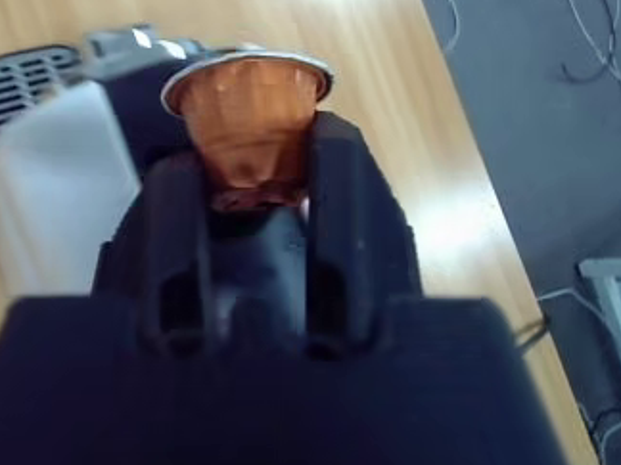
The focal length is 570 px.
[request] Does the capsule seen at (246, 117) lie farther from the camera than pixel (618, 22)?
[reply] no
